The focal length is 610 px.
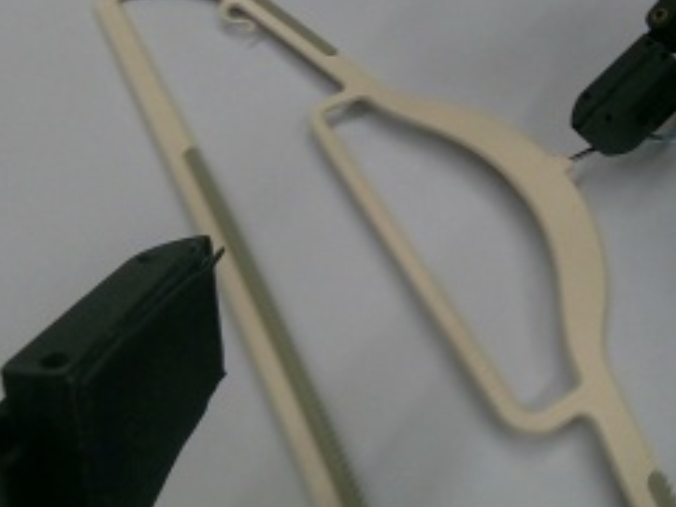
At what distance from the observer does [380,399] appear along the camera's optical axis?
182 millimetres

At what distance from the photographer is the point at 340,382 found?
0.185 m

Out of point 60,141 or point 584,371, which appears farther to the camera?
point 60,141

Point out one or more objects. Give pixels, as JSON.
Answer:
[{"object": "hanger", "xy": [553, 219]}]

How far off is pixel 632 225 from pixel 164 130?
0.609 ft

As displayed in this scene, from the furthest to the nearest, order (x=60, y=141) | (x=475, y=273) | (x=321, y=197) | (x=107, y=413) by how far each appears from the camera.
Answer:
(x=60, y=141)
(x=321, y=197)
(x=475, y=273)
(x=107, y=413)

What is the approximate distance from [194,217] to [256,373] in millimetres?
67

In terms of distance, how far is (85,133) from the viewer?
25.3 cm

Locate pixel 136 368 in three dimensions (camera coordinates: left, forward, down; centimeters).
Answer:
(2.4, 7.6, 1.4)

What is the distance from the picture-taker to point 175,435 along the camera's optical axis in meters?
0.086

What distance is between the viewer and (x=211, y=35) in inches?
11.40

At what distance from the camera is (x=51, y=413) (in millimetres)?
68

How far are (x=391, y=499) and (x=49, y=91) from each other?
0.218 meters

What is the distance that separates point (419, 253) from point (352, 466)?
76 mm

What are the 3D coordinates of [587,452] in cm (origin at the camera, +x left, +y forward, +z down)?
(-7.1, 16.8, 5.7)

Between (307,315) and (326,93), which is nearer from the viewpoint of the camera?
(307,315)

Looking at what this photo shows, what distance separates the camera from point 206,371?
9.3 centimetres

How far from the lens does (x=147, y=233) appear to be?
22.2cm
